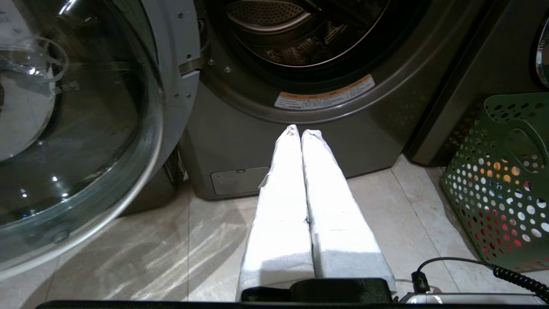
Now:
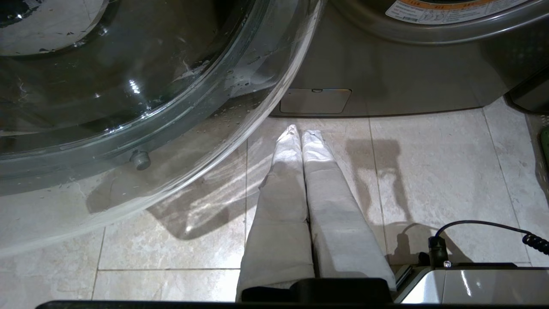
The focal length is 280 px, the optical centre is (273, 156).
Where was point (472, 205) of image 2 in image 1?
[400, 252]
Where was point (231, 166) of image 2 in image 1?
[174, 251]
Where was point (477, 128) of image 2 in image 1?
[390, 184]
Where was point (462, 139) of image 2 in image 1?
[379, 195]
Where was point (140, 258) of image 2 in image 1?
out of view
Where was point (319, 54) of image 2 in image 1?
[232, 140]
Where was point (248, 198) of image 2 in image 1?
[190, 281]
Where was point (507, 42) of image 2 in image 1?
[373, 115]
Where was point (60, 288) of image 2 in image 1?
out of view
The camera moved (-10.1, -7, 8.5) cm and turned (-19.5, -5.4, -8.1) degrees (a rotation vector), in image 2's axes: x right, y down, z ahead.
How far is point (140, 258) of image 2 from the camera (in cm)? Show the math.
Match in image 1: out of view, so can't triangulate
Estimated depth ≈ 64.1 cm
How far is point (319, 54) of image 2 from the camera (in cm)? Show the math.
Match in image 1: (232, 140)
Lens distortion: small
Without the rotation = (232, 140) rotated by (19.5, 5.4, 8.1) degrees = (266, 35)
Parallax in x = 266 - 319 = -53 px
Pixels from centre = 266 - 273 = -7 px
Depth = (focal length × move right - pixels from centre × move ahead) / parallax = (280 × (-10.1) - (-7) × 8.5) / (-53) = (-2828 - (-59.5)) / (-53) = -2768.5 / (-53) = 52.2 cm
